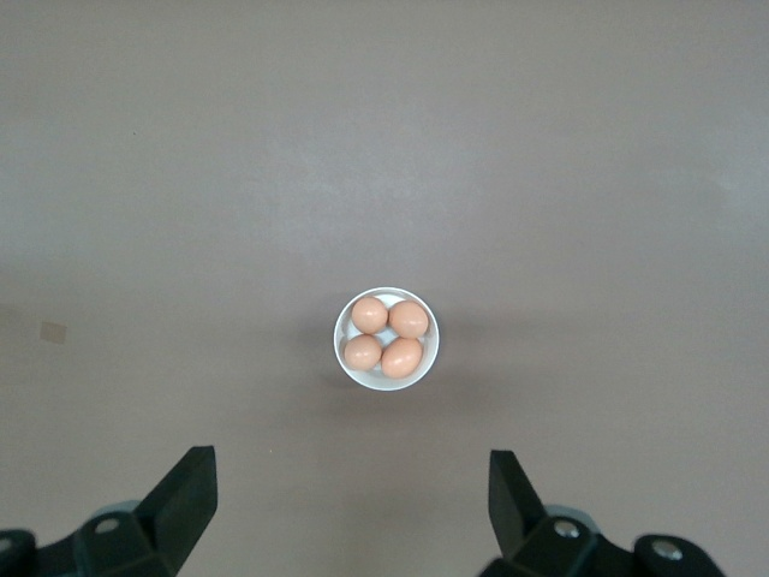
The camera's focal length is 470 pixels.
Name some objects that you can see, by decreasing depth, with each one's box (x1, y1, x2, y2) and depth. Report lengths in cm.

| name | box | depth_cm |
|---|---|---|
| white bowl | [334, 287, 440, 391] | 54.6 |
| brown egg | [381, 338, 423, 379] | 52.8 |
| brown egg | [389, 301, 429, 339] | 52.4 |
| brown egg | [344, 334, 382, 370] | 52.3 |
| brown egg | [351, 297, 388, 334] | 52.0 |

